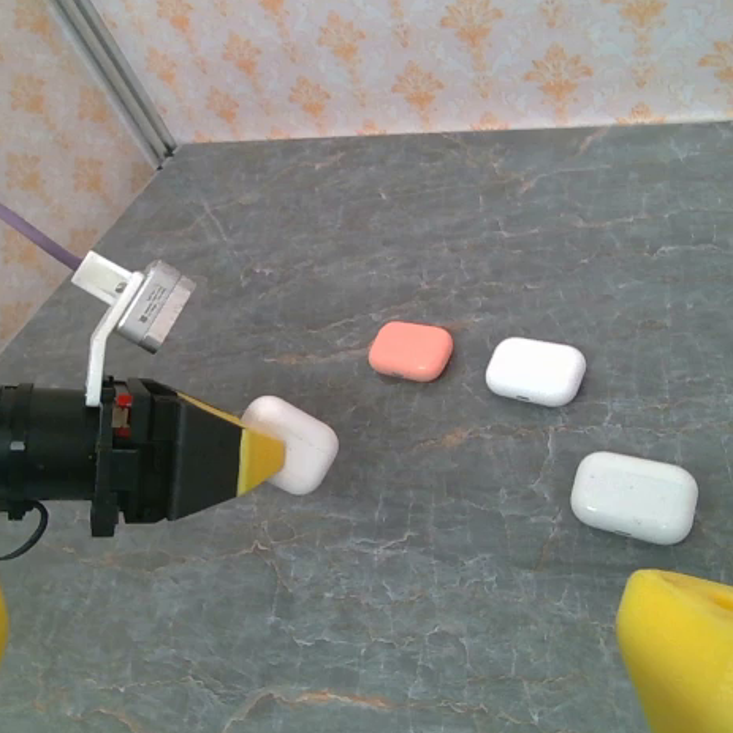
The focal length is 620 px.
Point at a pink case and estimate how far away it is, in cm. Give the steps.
Position in the image: (409, 350)
Edge pixels: (372, 346), (448, 357)
Size in pixels = √((448 − 372)² + (357 − 346)²) = 77 px
Actual size ≈ 5.8 cm
Distance from the camera = focal length × actual size ÷ size in pixels = 620 × 5.8 ÷ 77 = 46.7 cm
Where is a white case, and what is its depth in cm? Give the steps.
Position in the image: (638, 497)
Edge pixels: (626, 536), (641, 460)
Size in pixels = √((641 − 626)² + (536 − 460)²) = 77 px
Actual size ≈ 4.2 cm
Distance from the camera = focal length × actual size ÷ size in pixels = 620 × 4.2 ÷ 77 = 33.8 cm
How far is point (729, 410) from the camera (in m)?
0.36
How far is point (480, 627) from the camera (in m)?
0.34
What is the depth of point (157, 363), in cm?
58.7
